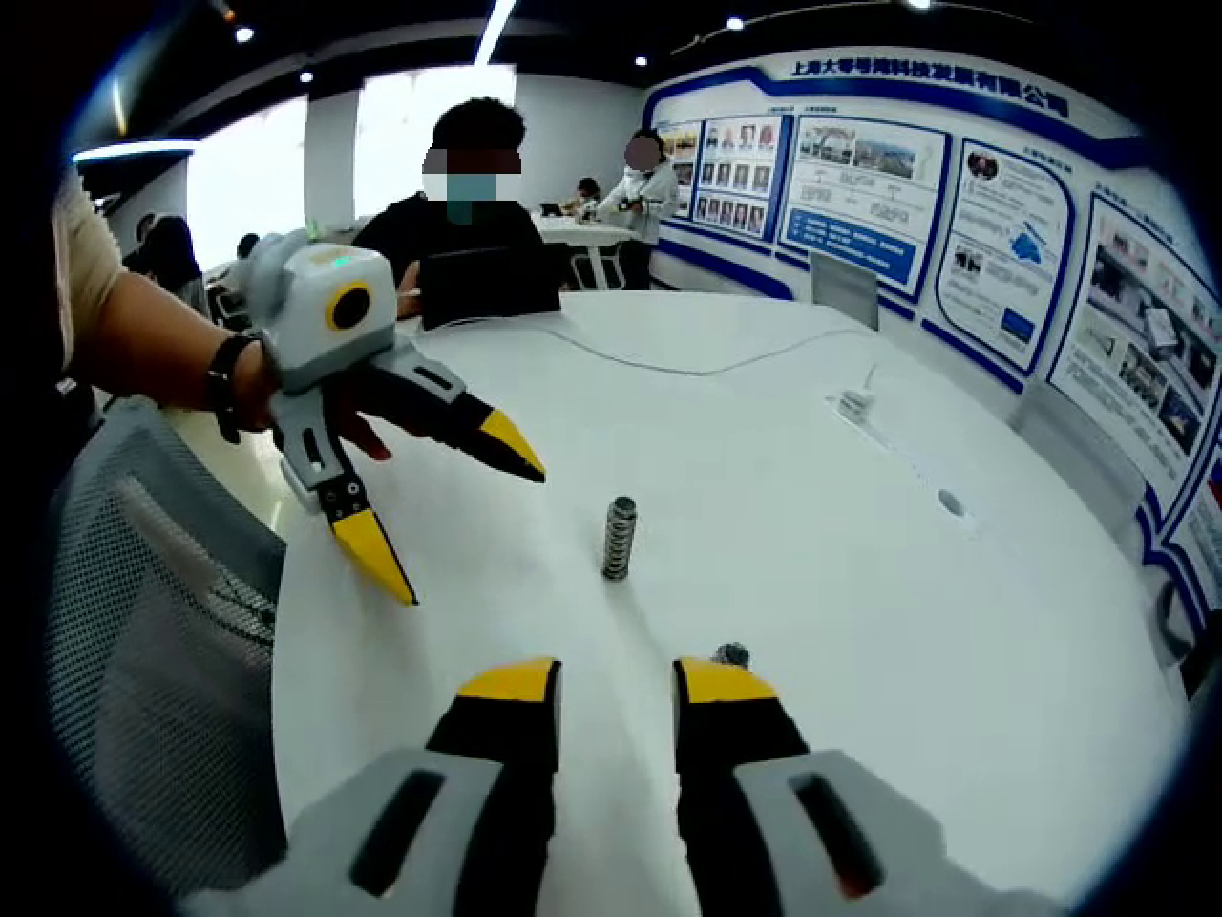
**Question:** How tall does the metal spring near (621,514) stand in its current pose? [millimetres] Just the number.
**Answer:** 57

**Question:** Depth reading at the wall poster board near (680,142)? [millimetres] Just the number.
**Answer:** 2967

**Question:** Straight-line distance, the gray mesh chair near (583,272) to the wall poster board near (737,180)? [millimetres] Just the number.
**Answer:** 1743

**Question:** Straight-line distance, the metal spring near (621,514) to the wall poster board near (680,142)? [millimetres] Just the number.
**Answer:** 4341

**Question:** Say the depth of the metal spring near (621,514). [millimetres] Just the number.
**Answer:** 202

